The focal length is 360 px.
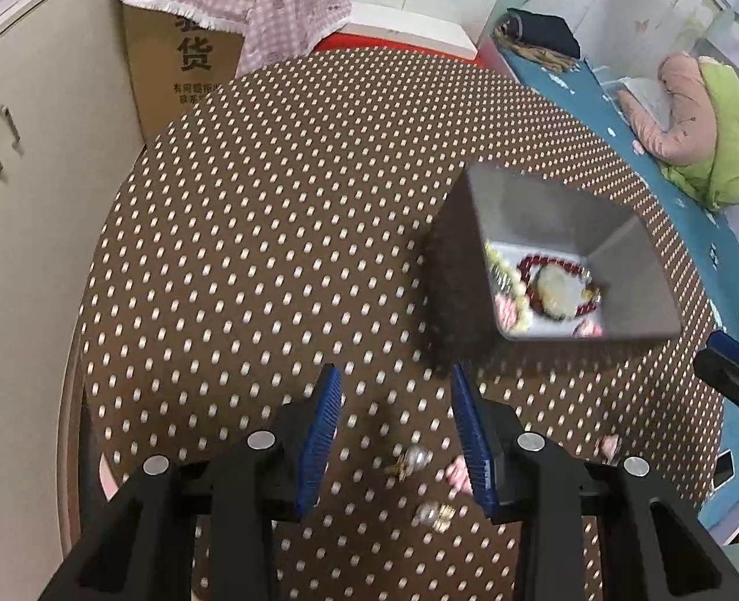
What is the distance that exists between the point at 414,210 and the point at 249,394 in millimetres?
156

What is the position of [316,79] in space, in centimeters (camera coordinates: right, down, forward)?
(-5.3, -20.2, 28.6)

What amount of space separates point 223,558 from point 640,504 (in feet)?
0.261

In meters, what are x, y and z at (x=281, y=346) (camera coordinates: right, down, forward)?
(-0.045, 0.024, 0.181)

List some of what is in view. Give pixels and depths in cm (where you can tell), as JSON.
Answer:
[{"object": "red bead bracelet", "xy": [555, 264]}, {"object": "open metal tin", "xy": [543, 206], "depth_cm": 19.9}, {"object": "brown polka-dot table", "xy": [279, 241], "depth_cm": 20.7}, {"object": "cream cupboard", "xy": [0, 182]}]

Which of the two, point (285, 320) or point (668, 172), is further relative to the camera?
point (668, 172)

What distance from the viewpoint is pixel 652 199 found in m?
0.338

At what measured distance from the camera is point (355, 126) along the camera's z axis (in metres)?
0.265

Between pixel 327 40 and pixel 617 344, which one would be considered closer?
pixel 617 344

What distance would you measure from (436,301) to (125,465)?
0.189 metres

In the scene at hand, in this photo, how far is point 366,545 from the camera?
5.72 inches

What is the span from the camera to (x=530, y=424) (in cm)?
18.8

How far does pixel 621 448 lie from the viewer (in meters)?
0.190

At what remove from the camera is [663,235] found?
313mm

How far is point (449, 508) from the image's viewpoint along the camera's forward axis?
16.0 cm

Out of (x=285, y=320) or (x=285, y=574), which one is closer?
(x=285, y=574)

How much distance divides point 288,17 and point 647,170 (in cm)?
127.1

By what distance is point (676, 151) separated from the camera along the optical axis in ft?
3.016
